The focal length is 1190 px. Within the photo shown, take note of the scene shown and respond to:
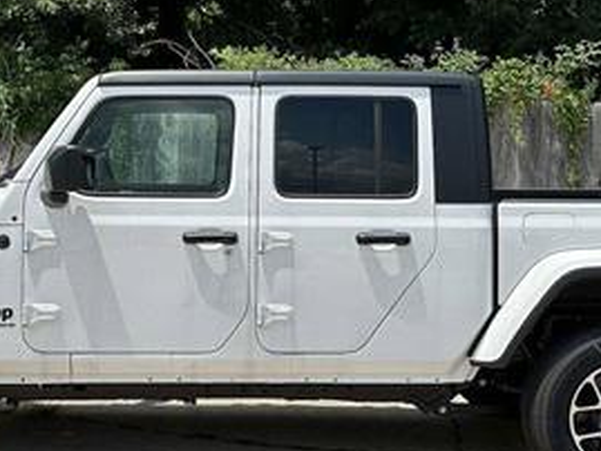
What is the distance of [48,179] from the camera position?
5453 millimetres

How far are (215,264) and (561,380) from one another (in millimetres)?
1684

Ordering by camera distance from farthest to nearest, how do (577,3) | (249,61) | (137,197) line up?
(577,3) → (249,61) → (137,197)

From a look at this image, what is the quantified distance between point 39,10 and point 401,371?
22.2 feet

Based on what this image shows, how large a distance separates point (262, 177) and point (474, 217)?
1009 mm

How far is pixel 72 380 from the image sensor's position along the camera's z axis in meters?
5.55

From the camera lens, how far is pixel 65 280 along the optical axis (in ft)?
18.0

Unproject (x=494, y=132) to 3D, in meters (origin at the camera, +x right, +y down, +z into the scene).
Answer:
(1.73, -0.83, 10.62)

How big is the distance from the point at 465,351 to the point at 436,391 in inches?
10.5

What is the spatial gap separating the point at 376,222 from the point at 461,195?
1.39 ft

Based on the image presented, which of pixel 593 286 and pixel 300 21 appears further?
pixel 300 21

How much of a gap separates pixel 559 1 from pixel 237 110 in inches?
352

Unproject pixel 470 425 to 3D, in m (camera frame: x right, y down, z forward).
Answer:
(1.01, 1.19, 7.20)

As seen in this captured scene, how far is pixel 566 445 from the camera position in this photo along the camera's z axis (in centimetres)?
559

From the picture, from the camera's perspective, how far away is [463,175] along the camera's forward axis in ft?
18.5

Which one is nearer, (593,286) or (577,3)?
(593,286)

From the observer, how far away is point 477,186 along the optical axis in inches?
221

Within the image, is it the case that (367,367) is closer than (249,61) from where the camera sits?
Yes

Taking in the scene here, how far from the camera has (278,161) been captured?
562 centimetres

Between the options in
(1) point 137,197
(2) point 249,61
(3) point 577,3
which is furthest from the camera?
(3) point 577,3

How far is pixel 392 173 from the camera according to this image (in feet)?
18.5

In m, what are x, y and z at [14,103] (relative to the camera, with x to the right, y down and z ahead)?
(-2.56, -1.09, 10.57)

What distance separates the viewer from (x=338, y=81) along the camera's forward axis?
18.8ft
